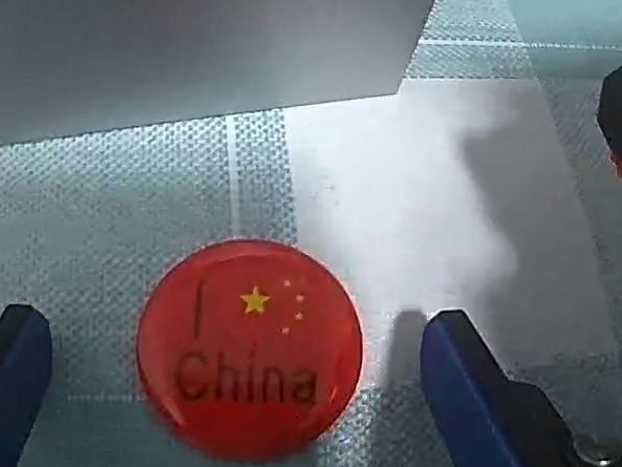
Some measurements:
Input: Should a planner that only sees the left half of the picture be able to grasp the grey box @ (46, 34)?
Output: yes
Input: Would you need to subtract from the grey box @ (46, 34)'s x-coordinate to reach the centre's x?
Output: no
